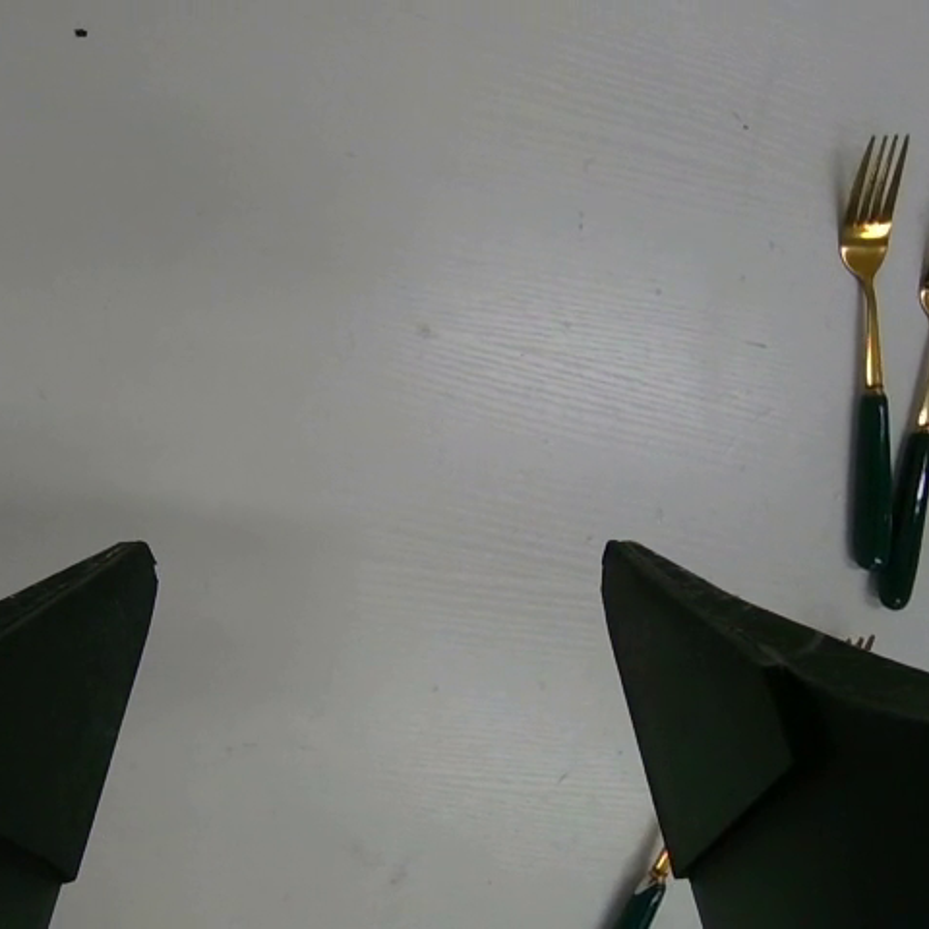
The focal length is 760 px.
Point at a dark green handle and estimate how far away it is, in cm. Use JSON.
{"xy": [910, 504], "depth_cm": 34.5}
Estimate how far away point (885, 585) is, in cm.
34.9
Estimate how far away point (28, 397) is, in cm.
29.6
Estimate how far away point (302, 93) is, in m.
0.299
